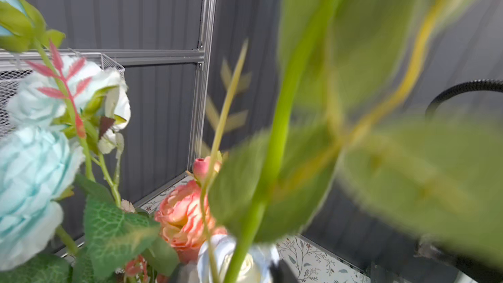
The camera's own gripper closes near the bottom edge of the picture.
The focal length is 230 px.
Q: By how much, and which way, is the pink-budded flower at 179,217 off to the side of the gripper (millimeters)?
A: Roughly 41 mm left.
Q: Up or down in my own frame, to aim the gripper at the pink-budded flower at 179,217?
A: The gripper should go down.
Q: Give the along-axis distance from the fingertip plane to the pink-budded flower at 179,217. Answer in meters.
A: Approx. 0.084 m.
